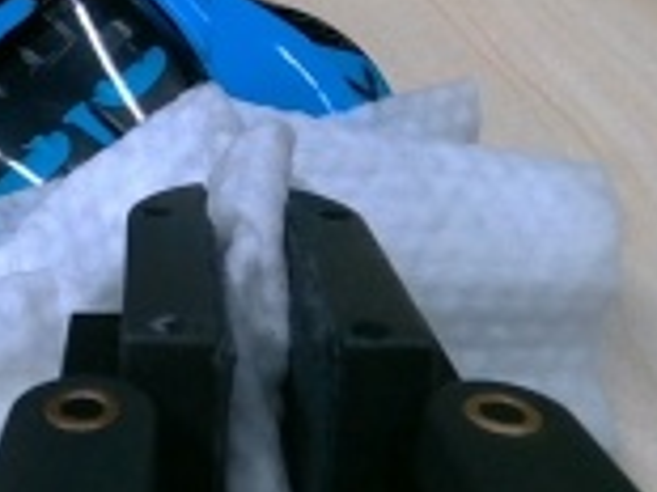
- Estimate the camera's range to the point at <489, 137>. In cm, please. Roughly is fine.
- 15cm
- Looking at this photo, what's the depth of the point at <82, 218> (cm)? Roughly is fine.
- 11cm
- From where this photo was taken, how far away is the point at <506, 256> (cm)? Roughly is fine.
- 11cm
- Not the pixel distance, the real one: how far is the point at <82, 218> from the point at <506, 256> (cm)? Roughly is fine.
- 5cm
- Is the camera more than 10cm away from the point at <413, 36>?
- yes
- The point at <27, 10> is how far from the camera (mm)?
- 125mm
